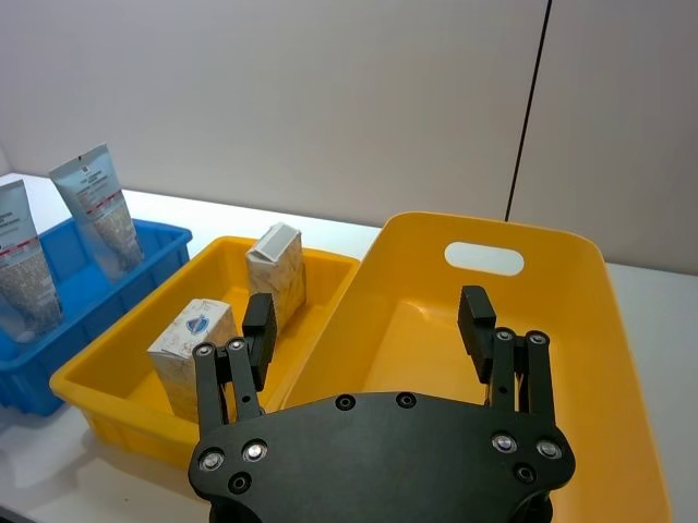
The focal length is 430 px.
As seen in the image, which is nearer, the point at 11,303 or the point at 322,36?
the point at 11,303

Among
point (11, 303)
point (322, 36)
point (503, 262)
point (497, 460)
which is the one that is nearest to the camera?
point (497, 460)

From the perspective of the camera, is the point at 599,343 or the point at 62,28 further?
the point at 62,28

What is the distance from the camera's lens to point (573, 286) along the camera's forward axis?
41.8 centimetres

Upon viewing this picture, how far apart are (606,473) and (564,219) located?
1.209 feet

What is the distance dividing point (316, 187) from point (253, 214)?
11.7 centimetres

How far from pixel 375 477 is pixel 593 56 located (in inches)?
20.23

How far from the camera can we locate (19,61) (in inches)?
26.96

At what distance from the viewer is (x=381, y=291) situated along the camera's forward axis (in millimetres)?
444

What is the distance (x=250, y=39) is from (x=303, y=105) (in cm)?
10.5

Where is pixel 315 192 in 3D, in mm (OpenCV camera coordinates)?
(-54, -105, 661)

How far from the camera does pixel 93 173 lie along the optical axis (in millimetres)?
402

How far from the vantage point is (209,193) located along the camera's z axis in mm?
723

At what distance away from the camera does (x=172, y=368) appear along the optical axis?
0.30 meters

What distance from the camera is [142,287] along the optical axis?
452 millimetres

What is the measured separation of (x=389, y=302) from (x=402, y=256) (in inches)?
2.13

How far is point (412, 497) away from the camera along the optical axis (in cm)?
9.9

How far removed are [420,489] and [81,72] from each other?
790 millimetres

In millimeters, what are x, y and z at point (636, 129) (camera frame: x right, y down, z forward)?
(324, -149, 481)

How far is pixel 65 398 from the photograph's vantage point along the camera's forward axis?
314mm

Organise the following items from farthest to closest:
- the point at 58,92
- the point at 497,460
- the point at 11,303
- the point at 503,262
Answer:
the point at 58,92 > the point at 503,262 > the point at 11,303 > the point at 497,460

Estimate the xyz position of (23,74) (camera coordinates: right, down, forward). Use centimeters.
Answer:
(-53.8, -30.5, 69.7)

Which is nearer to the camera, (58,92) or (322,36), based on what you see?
(322,36)
